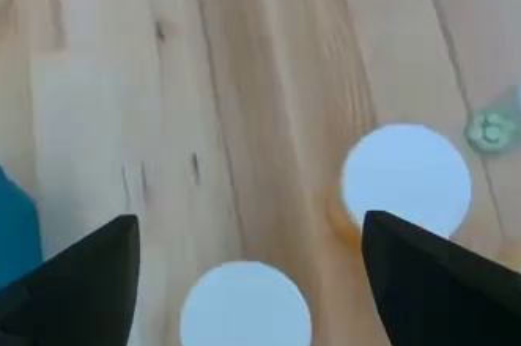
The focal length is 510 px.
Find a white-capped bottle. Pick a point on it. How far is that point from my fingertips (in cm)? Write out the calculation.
Where the fingertips would meet: pixel (248, 236), depth ≈ 11.0 cm
White-capped bottle: pixel (244, 324), depth ≈ 17.6 cm
Forward = object depth - fingertip depth = 17.6 - 11.0 = 6.6 cm
Right of the fingertips ≈ 0.5 cm
Down from the fingertips ≈ 4.2 cm
Distance = √(forward² + right² + down²) = √(6.6² + 0.5² + 4.2²) = 7.8 cm
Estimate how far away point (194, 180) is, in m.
0.259
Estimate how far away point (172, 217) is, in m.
0.255
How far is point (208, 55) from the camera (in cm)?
27.6
